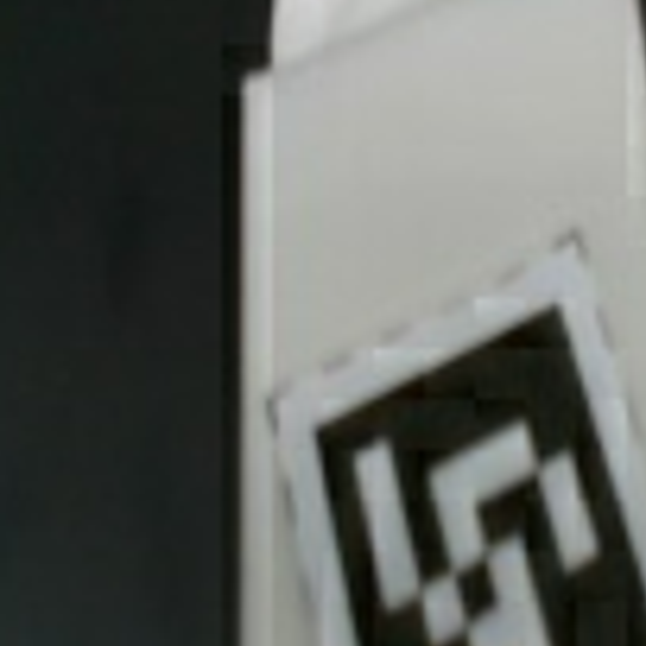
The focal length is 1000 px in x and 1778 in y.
Question: Tell me if the point at <155, 490> is beyond 0.4 metres from the camera. (Y/N)
Answer: N

Question: How much distance separates the camera from the point at <148, 66>?
Answer: roughly 0.208 metres

Question: how far away is the point at <85, 193> from the camera in this shot
Answer: roughly 0.206 metres

Question: How far does the camera sit from the point at <72, 199>?
Answer: roughly 0.206 metres

Question: Tell me the distance from the camera to the point at <155, 598>.
Answer: roughly 0.194 metres

Question: distance the point at <155, 598> and the point at <155, 490>
Answer: roughly 0.012 metres

Question: How long would a straight line from the point at <72, 199> to the point at <148, 66> be?
Answer: roughly 0.021 metres

